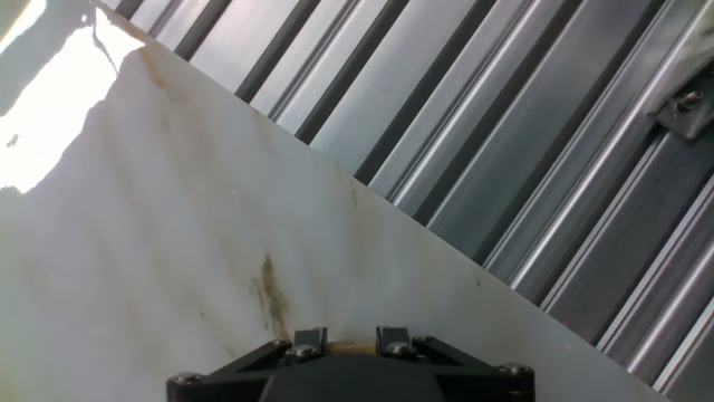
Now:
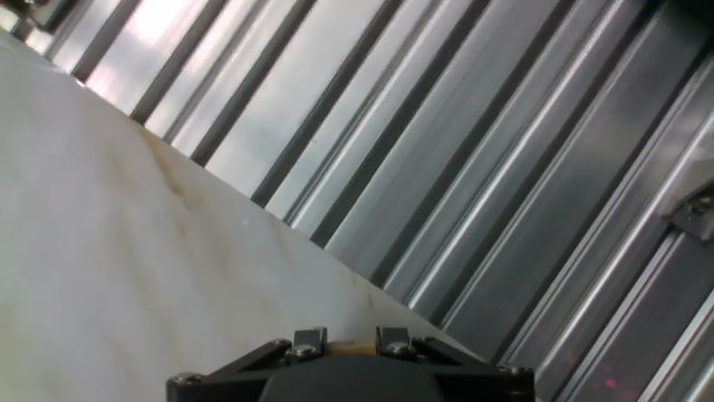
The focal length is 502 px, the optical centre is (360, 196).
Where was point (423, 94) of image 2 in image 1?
out of view
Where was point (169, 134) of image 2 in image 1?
[154, 28]
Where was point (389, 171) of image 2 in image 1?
[376, 68]
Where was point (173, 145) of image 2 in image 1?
[159, 40]
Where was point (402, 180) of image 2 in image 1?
[388, 77]
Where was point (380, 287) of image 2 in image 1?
[366, 184]
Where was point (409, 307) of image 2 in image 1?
[395, 204]
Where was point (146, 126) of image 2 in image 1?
[132, 21]
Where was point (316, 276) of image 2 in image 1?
[301, 172]
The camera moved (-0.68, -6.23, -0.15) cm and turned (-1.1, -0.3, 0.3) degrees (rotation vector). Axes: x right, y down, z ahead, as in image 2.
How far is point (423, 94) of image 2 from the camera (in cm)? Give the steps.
In image 1: out of view, so can't triangulate
Depth ≈ 27.9 cm
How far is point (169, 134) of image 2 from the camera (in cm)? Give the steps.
In image 1: (154, 28)
Lens distortion: small
With the camera's turn undone = (154, 28) rotated by (1.1, 0.3, -0.3) degrees = (155, 19)
Shift in y = 19 - 134 = -115 px
Pixels from centre = 19 - 196 = -177 px
Depth = (focal length * move down - pixels from centre * move ahead) / shift = (502 * (-6.23) - (-177) * (-0.15)) / (-115) = (-3127.46 - 26.55) / (-115) = -3154.01 / (-115) = 27.4 cm
